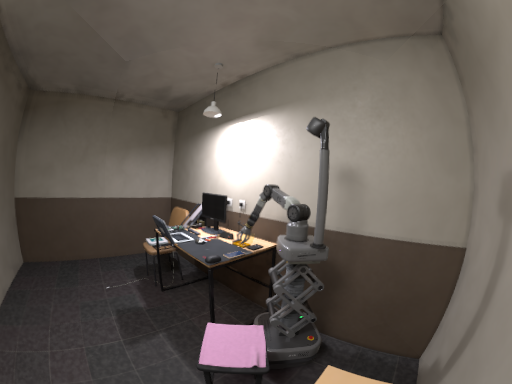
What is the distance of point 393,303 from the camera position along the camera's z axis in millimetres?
955

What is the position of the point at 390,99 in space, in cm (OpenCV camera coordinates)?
(94.2, -64.8, 101.1)

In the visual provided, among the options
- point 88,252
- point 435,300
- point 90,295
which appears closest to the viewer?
point 435,300

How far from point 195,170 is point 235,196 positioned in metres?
0.919

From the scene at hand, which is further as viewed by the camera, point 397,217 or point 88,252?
point 88,252

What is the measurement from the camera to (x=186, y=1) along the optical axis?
31.31 inches

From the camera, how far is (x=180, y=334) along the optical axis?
1200 mm

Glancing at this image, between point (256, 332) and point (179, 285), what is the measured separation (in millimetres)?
1465

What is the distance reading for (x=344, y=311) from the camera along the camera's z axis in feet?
3.939

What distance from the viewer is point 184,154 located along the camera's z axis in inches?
112.53

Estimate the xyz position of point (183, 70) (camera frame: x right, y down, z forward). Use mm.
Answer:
(-814, -1365, 1763)

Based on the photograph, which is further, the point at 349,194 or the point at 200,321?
the point at 200,321

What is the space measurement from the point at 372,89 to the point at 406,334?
1.839 m

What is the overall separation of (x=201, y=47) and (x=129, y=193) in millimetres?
2364

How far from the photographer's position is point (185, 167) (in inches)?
111.02

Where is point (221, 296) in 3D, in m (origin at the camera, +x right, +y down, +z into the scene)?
(-0.383, 1.159, 1.902)

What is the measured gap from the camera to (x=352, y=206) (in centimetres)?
123.9

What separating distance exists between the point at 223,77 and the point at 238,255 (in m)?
1.937

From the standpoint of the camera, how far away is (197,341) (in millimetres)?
1158

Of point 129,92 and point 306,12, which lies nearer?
point 306,12

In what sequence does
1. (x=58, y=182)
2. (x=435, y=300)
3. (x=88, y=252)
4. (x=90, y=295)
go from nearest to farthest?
(x=435, y=300) < (x=90, y=295) < (x=58, y=182) < (x=88, y=252)

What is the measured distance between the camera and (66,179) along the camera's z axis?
5.902ft

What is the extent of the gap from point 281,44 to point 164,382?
8.832ft
